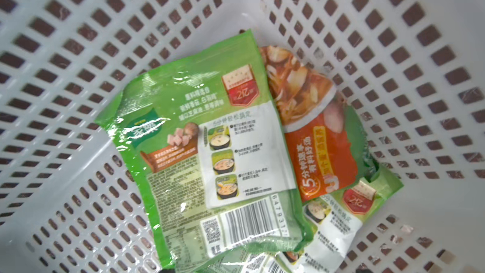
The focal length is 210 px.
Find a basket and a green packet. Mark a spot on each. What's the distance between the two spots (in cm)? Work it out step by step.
Basket: at (440, 57), depth ≈ 9.0 cm
Green packet: at (190, 123), depth ≈ 15.8 cm
Offset across the image ≈ 13.5 cm
Depth offset = 15.8 - 9.0 = 6.8 cm
Distance = sqrt(offset across the image^2 + depth offset^2) = sqrt(13.5^2 + 6.8^2) = 15.1 cm
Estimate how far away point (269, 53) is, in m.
0.149
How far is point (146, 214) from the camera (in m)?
0.175
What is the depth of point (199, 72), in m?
0.153
